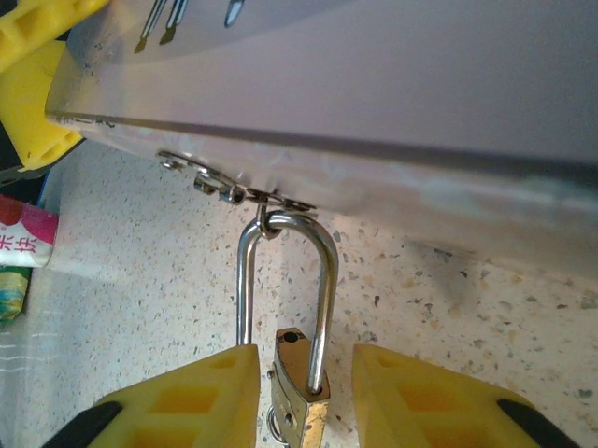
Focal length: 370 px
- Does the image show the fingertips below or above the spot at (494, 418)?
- The fingertips appear above the spot at (494, 418) in the image.
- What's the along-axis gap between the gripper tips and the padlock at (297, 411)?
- Roughly 0.5 cm.
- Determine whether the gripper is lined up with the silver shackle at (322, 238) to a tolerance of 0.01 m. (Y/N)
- N
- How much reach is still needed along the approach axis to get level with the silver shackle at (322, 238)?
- Estimated 1.1 cm.
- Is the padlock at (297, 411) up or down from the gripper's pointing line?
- Shift down.
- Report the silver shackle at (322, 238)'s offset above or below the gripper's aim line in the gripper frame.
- You'd move 3.0 cm up.
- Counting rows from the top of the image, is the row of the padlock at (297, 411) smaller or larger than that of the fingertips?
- The row number is larger for the padlock at (297, 411).
